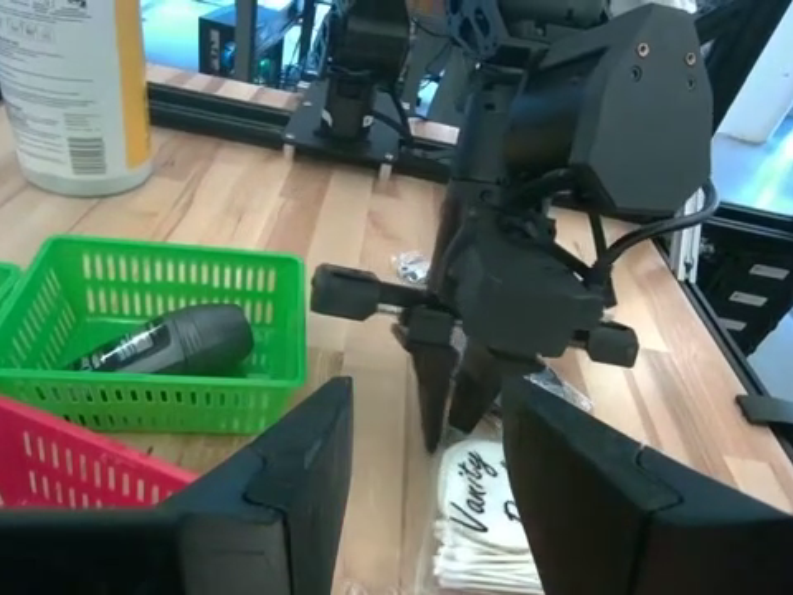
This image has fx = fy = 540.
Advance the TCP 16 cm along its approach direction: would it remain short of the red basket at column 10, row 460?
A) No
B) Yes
A

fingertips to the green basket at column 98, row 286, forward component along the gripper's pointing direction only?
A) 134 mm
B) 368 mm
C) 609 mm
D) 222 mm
D

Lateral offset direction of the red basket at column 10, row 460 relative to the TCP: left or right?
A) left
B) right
A

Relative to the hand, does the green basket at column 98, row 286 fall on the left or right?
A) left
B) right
A

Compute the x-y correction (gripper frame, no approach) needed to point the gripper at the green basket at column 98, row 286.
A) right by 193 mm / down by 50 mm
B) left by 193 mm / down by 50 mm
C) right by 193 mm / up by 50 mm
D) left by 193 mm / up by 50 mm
B

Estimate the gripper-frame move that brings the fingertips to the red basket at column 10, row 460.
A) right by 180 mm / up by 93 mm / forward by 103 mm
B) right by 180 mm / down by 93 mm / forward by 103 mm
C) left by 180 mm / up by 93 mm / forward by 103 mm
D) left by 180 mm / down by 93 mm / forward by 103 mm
D

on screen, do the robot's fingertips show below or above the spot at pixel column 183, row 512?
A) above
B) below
A

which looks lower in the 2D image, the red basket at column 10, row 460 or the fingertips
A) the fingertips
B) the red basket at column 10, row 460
B

